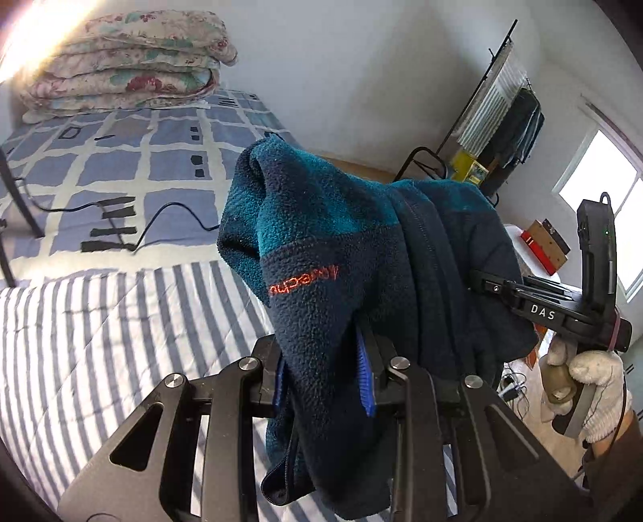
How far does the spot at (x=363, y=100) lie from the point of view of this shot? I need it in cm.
127.2 cm
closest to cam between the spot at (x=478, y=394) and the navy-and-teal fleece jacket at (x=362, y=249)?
the spot at (x=478, y=394)
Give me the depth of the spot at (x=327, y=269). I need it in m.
0.098 m
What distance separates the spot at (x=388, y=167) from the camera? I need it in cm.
181.4 cm
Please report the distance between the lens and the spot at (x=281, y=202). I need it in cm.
9.7 cm
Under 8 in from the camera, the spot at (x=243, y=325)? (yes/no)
no
